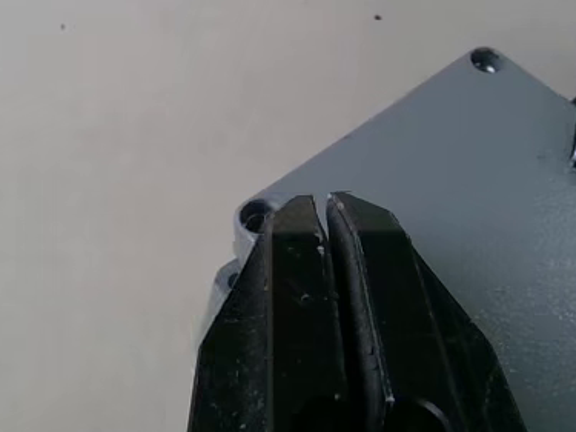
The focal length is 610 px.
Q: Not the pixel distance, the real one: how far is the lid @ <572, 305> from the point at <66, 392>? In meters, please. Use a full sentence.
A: The segment joining the lid @ <572, 305> and the point at <66, 392> has a length of 0.118 meters.
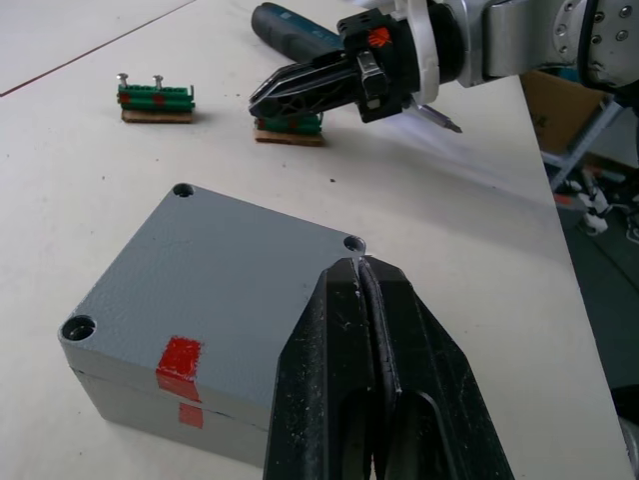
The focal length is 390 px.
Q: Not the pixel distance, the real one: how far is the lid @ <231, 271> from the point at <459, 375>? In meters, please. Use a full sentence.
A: The segment joining the lid @ <231, 271> and the point at <459, 375> has a length of 0.082 meters.
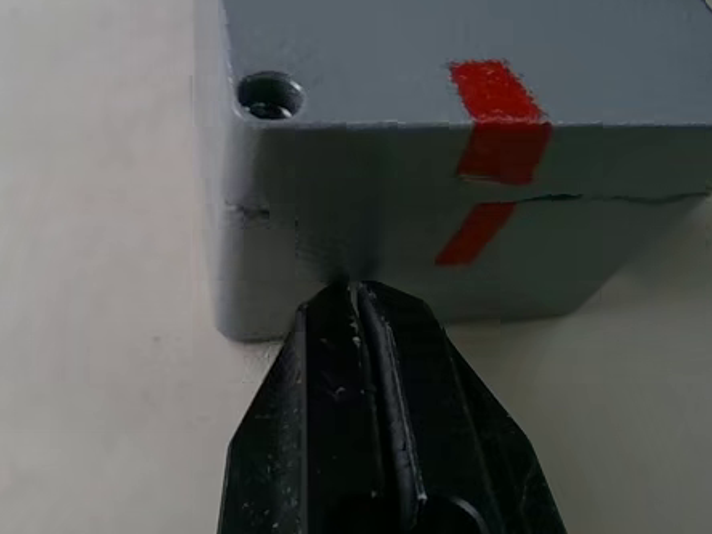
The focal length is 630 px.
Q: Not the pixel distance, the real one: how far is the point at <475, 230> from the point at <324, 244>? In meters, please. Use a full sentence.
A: The segment joining the point at <475, 230> and the point at <324, 244> has a length of 0.022 meters.
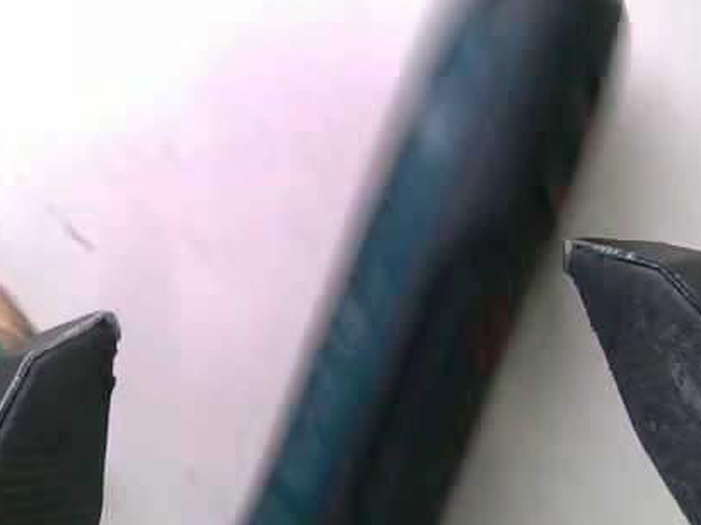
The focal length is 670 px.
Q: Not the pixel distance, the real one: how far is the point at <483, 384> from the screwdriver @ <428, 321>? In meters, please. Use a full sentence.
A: The segment joining the point at <483, 384> and the screwdriver @ <428, 321> has a length of 0.024 meters.
